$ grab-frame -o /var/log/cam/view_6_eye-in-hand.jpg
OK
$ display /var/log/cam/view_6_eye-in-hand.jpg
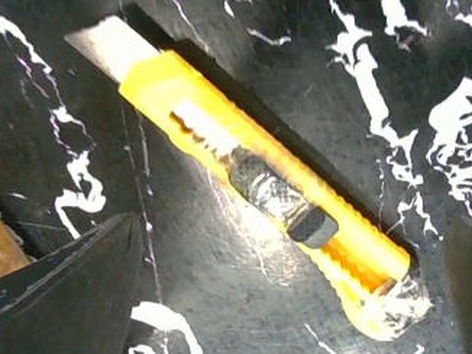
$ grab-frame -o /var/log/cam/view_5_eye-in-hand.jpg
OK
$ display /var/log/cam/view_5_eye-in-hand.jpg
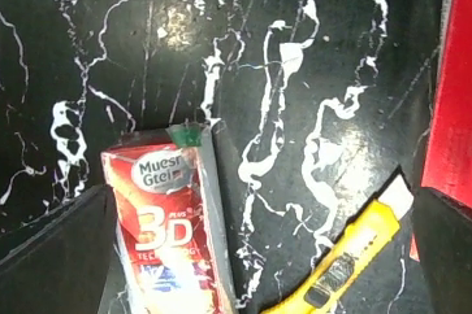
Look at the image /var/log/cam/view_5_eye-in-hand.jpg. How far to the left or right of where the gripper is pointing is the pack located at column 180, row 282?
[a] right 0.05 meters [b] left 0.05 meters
b
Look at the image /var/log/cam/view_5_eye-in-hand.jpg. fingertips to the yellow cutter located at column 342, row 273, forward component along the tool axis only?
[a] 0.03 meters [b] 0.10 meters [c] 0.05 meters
c
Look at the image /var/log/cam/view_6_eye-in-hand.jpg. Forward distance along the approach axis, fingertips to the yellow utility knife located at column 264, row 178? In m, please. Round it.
0.03 meters.
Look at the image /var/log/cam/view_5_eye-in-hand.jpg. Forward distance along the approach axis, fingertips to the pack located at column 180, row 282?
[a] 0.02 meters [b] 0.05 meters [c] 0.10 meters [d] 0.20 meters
b
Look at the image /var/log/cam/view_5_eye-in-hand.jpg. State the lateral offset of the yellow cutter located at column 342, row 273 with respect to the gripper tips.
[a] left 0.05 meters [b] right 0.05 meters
b
